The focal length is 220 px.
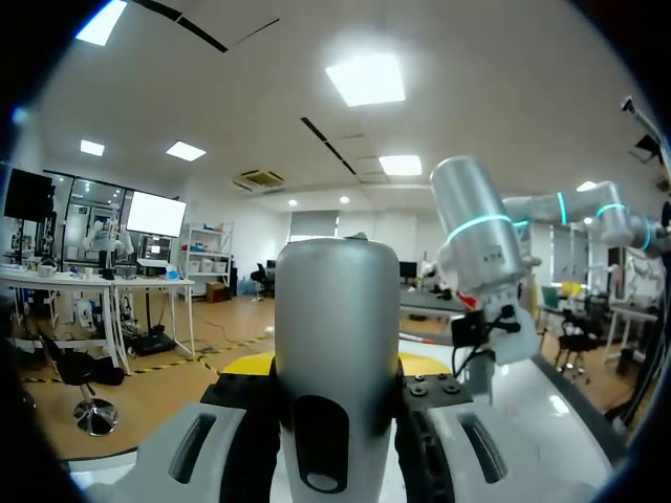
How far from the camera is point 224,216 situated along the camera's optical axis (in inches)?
183.97

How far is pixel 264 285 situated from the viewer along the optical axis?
5287 mm

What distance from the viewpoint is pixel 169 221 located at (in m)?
1.643

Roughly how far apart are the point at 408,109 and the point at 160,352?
3499 mm

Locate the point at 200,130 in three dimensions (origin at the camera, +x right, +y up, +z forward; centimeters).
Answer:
(-190.1, 175.3, 219.2)

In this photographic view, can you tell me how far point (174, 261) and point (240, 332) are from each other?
2676 millimetres

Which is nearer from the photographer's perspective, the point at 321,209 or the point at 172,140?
the point at 172,140

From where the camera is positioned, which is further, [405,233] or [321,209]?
[321,209]

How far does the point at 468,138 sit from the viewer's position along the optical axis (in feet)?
6.954

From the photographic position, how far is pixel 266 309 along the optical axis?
4.074m

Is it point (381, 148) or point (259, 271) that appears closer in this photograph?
point (381, 148)

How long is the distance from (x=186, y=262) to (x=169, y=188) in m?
2.115

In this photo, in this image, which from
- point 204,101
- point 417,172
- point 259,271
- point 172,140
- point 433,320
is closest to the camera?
point 204,101

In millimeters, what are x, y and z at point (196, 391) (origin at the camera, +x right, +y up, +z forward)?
(-1045, -958, 1144)

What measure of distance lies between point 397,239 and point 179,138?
15.793 ft

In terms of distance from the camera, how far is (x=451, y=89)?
4.618 ft

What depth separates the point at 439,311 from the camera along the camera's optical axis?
4.852ft

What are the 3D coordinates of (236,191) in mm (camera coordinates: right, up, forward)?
(-2527, 1653, 4785)

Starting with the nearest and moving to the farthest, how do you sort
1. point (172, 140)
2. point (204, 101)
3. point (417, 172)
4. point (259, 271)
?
point (204, 101) < point (172, 140) < point (417, 172) < point (259, 271)

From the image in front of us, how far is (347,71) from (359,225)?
13.396 ft

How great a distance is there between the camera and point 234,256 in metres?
4.954

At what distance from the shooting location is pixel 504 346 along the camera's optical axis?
0.581 feet

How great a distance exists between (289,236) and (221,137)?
144.04 inches
